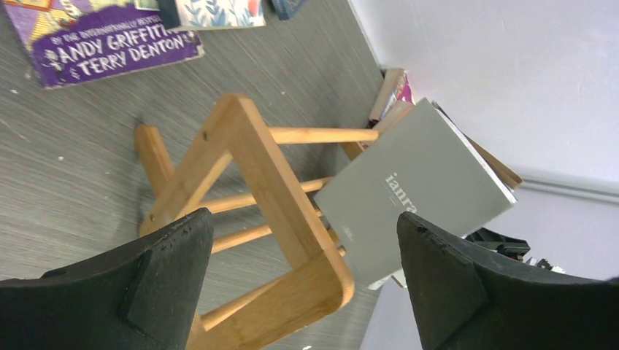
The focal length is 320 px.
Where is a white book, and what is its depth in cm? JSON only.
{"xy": [422, 173], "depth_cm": 37.3}
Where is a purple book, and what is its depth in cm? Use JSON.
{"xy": [91, 39], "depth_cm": 23.7}
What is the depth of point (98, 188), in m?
0.280
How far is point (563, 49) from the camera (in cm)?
47.0
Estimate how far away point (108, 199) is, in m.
0.288
